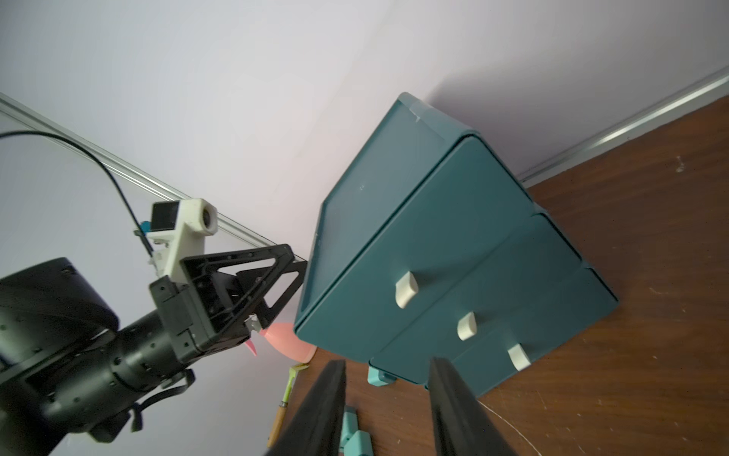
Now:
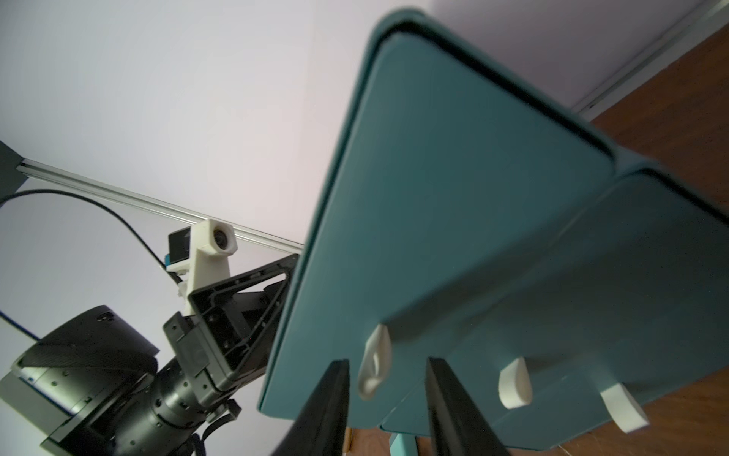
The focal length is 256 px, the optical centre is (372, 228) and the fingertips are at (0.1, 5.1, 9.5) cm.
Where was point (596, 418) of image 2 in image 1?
[507, 369]
